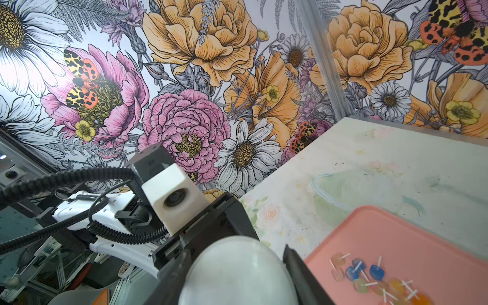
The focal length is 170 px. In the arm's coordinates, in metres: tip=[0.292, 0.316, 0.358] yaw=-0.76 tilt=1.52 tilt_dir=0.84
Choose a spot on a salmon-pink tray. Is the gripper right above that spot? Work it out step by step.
Salmon-pink tray: at (441, 269)
Spot straight below the gripper: (240, 256)
Error right in the picture ≈ 0.169 m
Error up in the picture ≈ 0.104 m, after correcting for the viewing angle (in raw pixels, the point is below the landing spot)
Picture right, in the arm's axes = (cos(yaw), sin(yaw)) = (cos(-0.76), sin(-0.76)) = (0.725, -0.689)
Picture up, in the arm's axes = (-sin(yaw), cos(yaw)) = (0.689, 0.725)
Move = error right · picture right + error up · picture up = 0.169 · (0.725, -0.689) + 0.104 · (0.689, 0.725) = (0.194, -0.041) m
Target = tip + move = (0.292, 0.316) + (0.194, -0.041) = (0.486, 0.275) m
Length of the move = √(0.194² + (-0.041)²) = 0.198 m
Lined up (within 0.02 m)? 0.198 ≥ 0.02, so no
